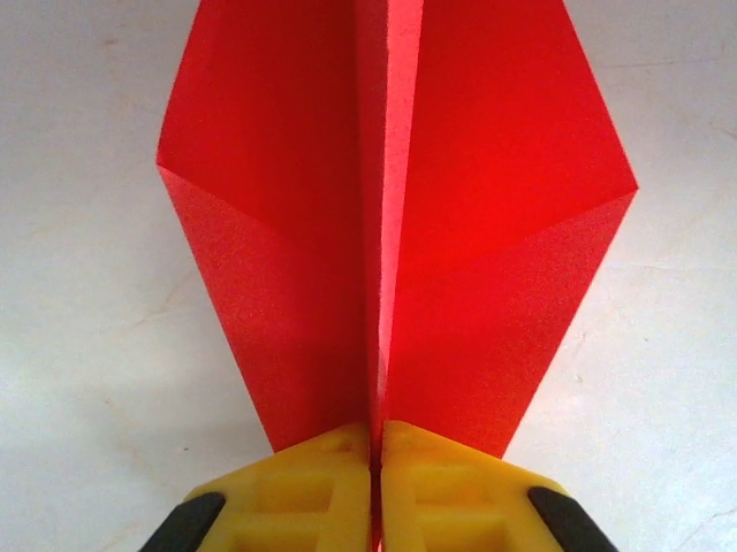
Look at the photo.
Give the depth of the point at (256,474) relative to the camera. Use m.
0.07

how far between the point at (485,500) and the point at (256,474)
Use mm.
34

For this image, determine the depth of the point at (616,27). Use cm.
11

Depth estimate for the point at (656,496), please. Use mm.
129

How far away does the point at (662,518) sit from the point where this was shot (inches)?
5

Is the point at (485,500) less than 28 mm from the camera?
No.

